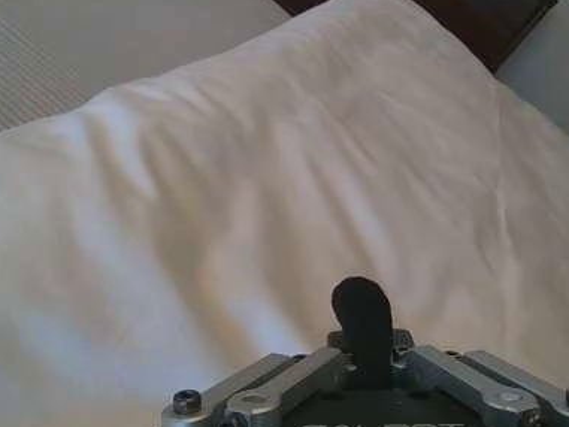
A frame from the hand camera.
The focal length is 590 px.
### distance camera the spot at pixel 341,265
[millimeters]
Roughly 350 mm from the viewpoint.

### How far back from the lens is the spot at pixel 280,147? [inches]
Approximately 16.3 in.

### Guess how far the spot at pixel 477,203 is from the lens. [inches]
Around 21.1 in.

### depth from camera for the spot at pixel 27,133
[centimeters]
Around 30.9 cm.

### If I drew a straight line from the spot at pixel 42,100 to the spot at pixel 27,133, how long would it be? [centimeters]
They're about 31.0 cm apart.

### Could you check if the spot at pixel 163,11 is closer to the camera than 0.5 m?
No

